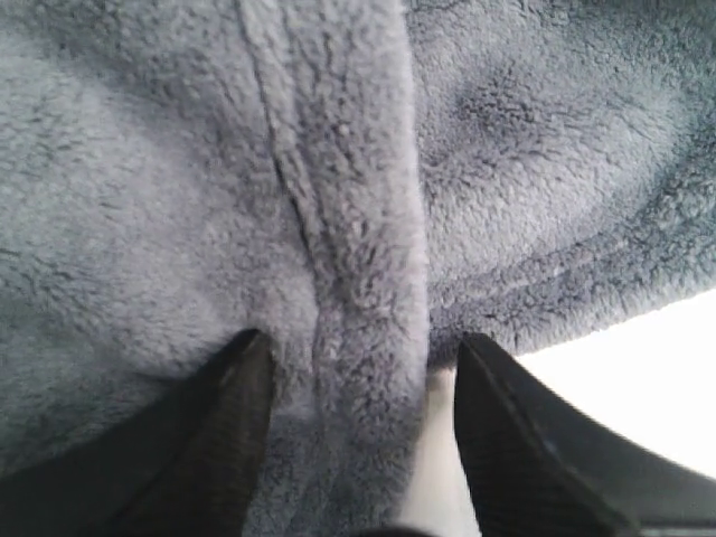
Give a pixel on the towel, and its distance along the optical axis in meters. 336,168, 0.087 meters
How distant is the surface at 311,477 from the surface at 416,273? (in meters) 0.056
